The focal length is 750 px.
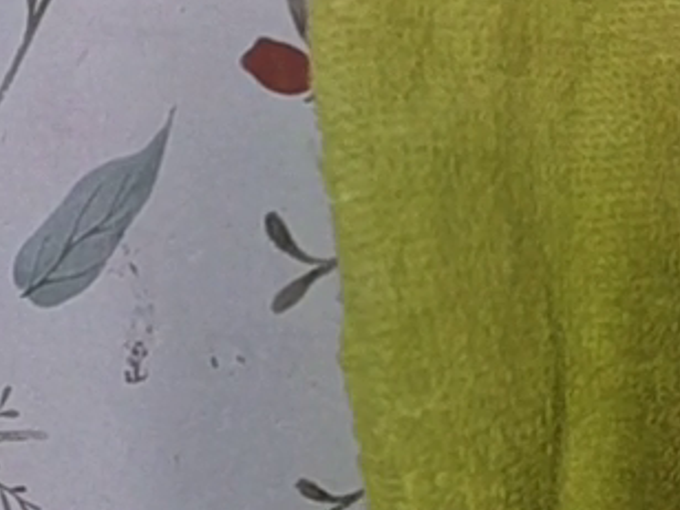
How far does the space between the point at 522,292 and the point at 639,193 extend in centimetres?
1.9

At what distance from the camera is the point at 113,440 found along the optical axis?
9.7 centimetres

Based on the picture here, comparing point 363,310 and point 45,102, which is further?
point 45,102

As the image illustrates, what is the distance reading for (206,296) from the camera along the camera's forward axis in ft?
0.323

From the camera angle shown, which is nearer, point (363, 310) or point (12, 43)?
point (363, 310)

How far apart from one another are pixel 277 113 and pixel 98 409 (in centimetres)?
4.6

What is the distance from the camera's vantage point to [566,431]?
0.082 meters

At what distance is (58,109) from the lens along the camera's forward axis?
0.337 feet

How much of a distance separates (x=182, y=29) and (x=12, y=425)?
60 mm

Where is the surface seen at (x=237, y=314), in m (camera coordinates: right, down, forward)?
(-0.013, 0.008, 0.098)

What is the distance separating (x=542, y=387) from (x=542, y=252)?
0.015 metres

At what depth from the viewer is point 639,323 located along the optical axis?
8.3cm

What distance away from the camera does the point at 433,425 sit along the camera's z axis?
3.05 inches

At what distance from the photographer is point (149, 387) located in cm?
9.7

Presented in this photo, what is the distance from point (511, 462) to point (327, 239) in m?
0.038

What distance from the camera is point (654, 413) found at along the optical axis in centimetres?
8.2

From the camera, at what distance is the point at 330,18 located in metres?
0.083

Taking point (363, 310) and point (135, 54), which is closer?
point (363, 310)

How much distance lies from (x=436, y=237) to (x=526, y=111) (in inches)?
0.74

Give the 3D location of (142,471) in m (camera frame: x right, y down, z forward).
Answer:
(-0.027, 0.028, 0.096)

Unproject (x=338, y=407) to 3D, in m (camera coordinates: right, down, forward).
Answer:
(0.000, 0.019, 0.096)
